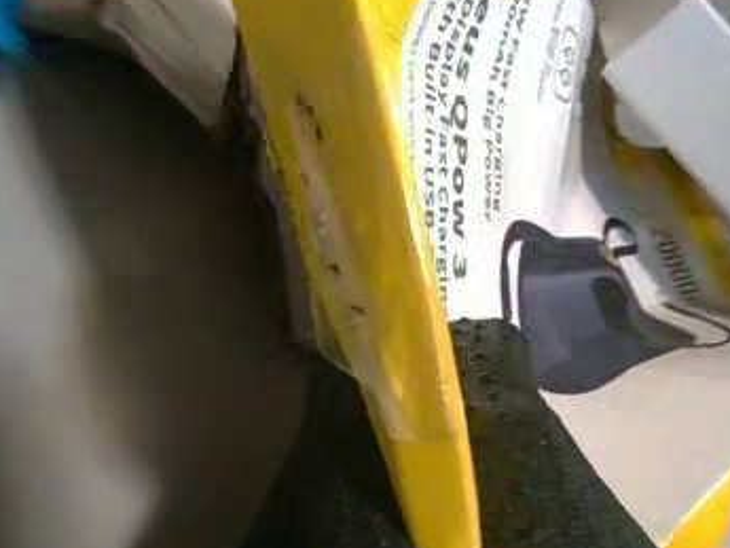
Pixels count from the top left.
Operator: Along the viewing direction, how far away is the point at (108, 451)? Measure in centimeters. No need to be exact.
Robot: 9 cm
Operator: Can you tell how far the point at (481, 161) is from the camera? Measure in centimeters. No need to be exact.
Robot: 11 cm
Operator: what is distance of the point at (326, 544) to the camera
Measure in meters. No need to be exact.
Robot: 0.06 m
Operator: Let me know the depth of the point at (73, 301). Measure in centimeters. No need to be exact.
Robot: 10 cm
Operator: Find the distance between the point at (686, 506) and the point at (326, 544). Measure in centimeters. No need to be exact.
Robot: 7 cm
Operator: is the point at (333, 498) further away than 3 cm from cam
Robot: yes
